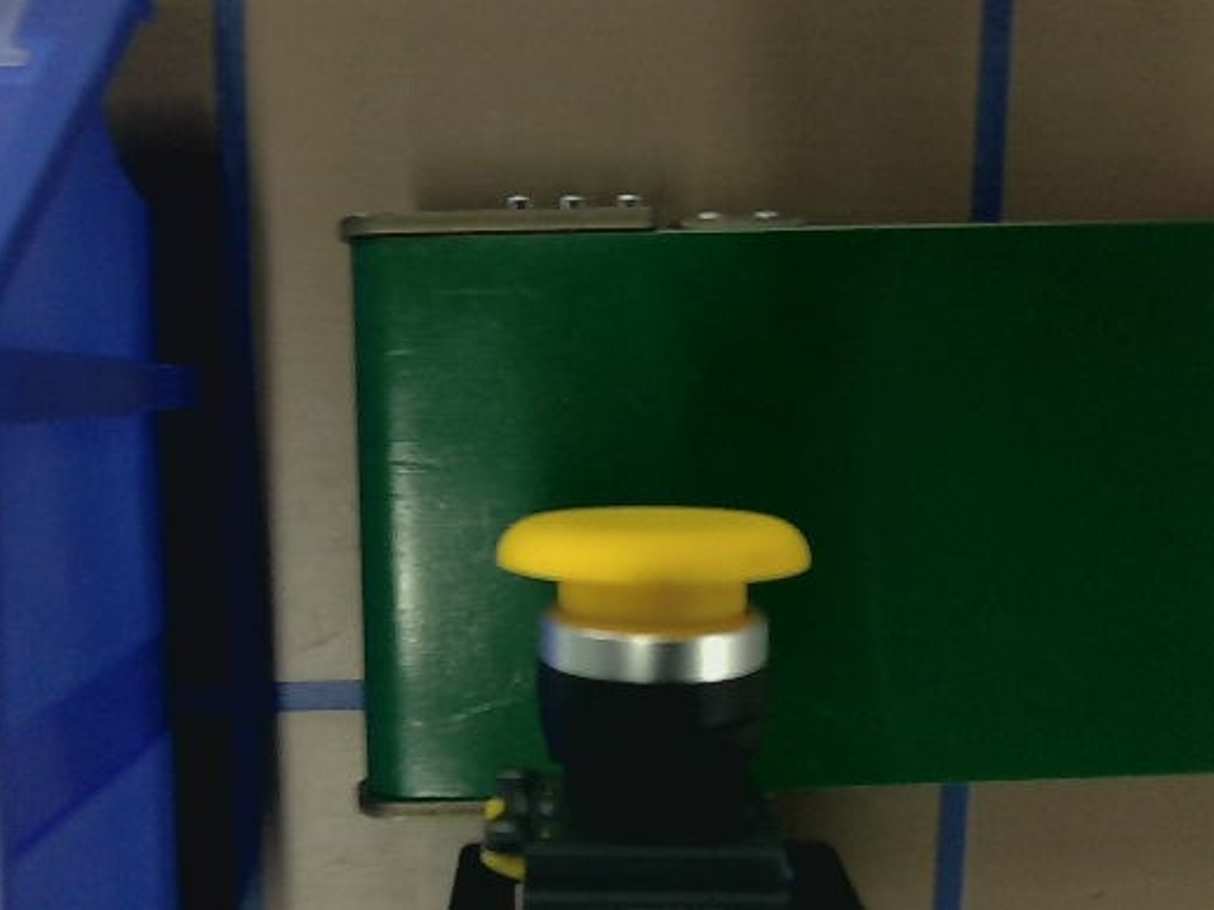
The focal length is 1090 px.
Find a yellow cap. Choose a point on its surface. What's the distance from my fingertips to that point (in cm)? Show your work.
Where the fingertips would meet: at (662, 905), depth ~ 16.0 cm
Yellow cap: at (636, 567), depth ~ 13.8 cm
Ahead = object depth - fingertip depth = 13.8 - 16.0 = -2.2 cm
Right of the fingertips ~ -0.5 cm
Down from the fingertips ~ -5.1 cm
Distance = sqrt(ahead**2 + right**2 + down**2) = sqrt((-2.2)**2 + (-0.5)**2 + (-5.1)**2) = 5.6 cm
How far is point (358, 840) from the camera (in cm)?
37.3
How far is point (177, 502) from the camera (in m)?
0.356
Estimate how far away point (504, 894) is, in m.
0.140
